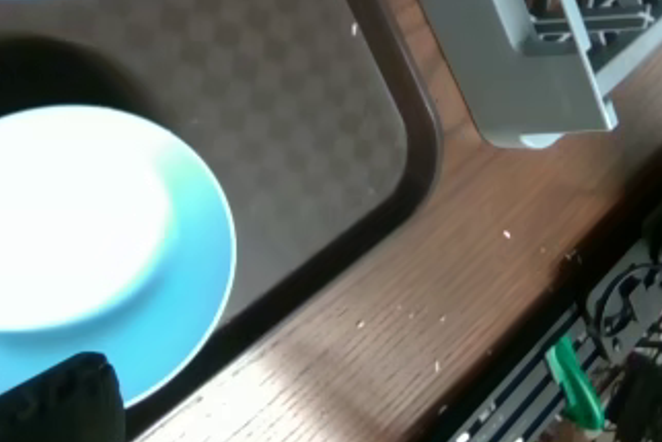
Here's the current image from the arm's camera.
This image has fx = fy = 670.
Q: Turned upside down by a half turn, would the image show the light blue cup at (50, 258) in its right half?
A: Yes.
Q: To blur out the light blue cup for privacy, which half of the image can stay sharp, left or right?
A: Right.
